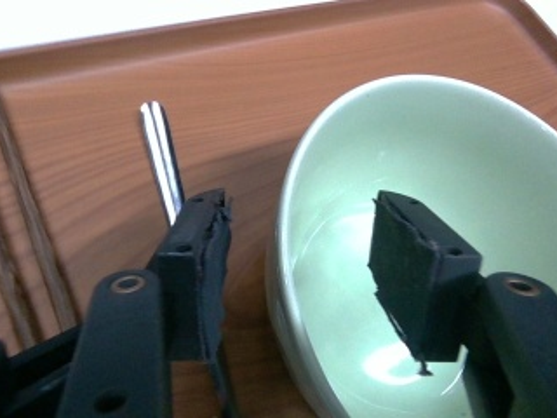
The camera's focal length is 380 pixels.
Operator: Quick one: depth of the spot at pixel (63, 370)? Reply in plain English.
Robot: From the lens, the spot at pixel (63, 370) is about 6.2 cm away.
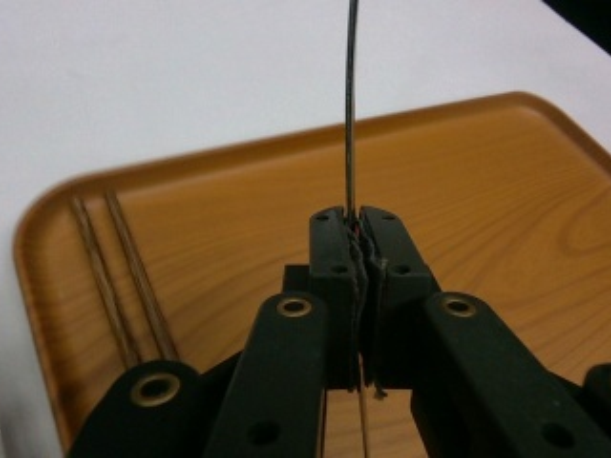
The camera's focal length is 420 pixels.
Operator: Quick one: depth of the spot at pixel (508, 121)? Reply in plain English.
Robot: From the lens, the spot at pixel (508, 121) is about 32.1 cm away.
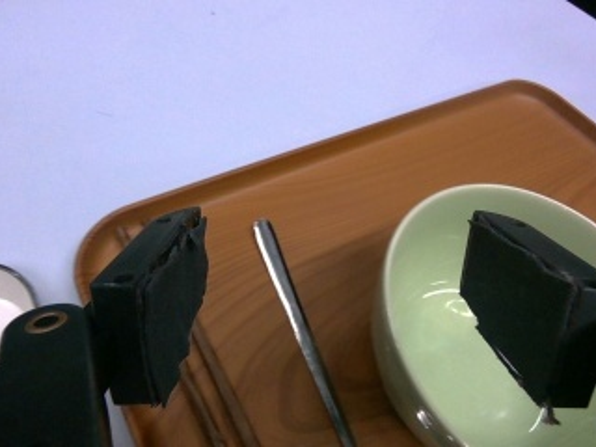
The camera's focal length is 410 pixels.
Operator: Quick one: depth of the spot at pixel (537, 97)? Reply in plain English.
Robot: From the lens, the spot at pixel (537, 97) is about 34.2 cm away.
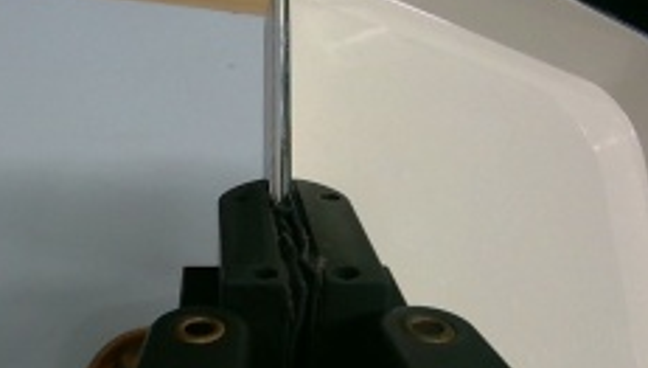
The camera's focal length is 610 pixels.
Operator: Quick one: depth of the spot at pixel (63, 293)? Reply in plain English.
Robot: From the lens, the spot at pixel (63, 293) is about 24.1 cm away.
